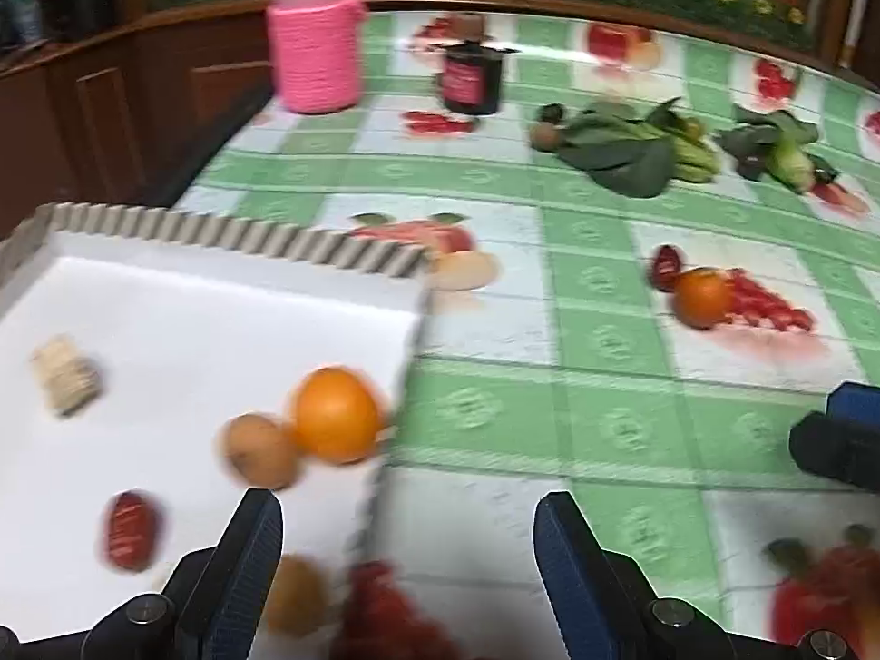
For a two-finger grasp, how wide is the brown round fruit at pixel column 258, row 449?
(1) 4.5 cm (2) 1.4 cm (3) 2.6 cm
3
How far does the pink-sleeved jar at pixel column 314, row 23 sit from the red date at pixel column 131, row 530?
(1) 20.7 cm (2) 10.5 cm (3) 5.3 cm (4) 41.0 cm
4
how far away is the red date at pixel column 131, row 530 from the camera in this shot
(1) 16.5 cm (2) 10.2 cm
1
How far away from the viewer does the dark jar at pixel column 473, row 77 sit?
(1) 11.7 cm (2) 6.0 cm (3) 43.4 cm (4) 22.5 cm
3
